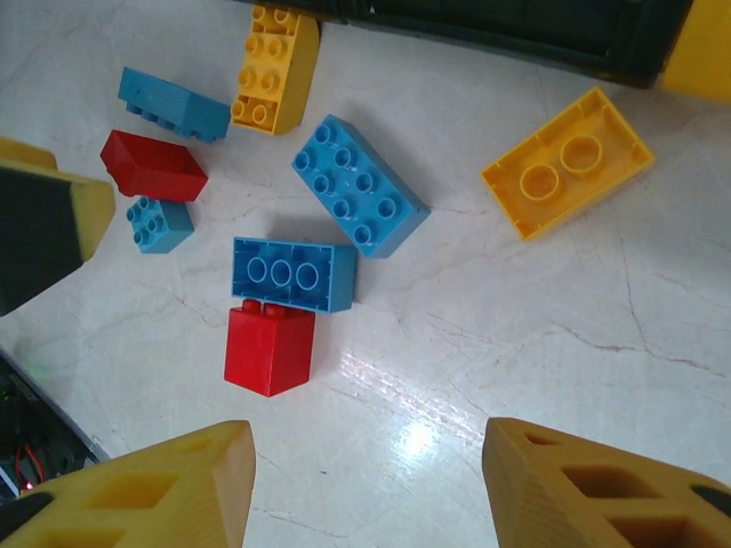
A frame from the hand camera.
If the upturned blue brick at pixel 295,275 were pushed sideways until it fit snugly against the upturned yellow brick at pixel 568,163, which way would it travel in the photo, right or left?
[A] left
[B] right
[B] right
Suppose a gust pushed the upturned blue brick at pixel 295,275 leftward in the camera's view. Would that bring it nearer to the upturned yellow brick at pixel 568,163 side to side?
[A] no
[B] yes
[A] no
